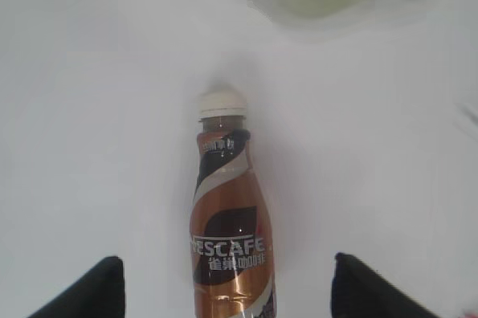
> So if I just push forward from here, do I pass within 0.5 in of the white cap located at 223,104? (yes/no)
no
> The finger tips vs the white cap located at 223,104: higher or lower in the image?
lower
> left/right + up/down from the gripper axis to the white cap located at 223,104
left by 0.1 in / up by 1.0 in
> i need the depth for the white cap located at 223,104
10.3 in
